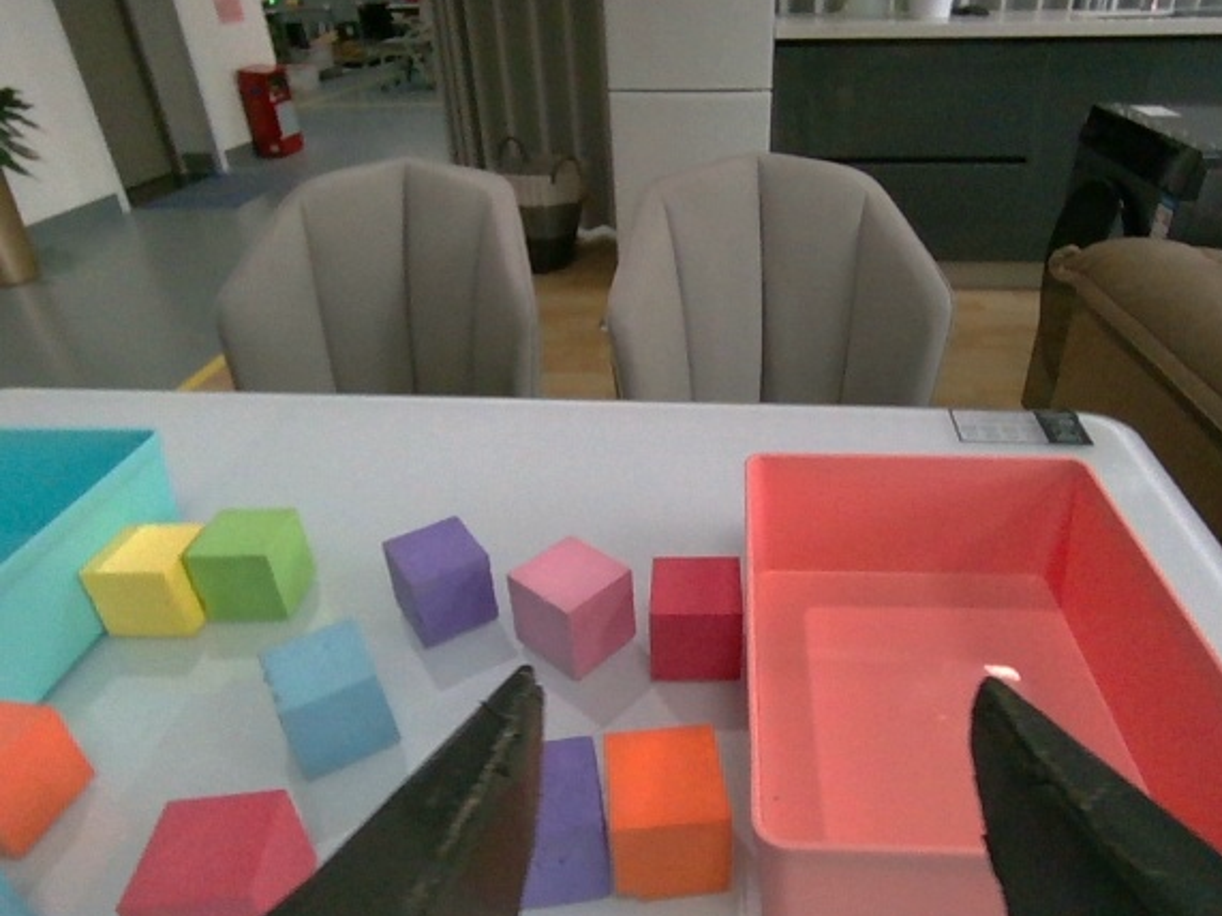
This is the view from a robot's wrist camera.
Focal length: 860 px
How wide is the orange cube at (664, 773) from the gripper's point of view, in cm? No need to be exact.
Looks like 6 cm.
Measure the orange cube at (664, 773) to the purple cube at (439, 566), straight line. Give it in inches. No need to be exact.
I'd say 10 in.
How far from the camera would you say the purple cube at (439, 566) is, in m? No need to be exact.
0.59 m, roughly.
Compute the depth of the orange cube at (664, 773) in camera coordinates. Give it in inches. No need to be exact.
Somewhere near 17 in.
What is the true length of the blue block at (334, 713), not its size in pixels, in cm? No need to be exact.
Probably 8 cm.
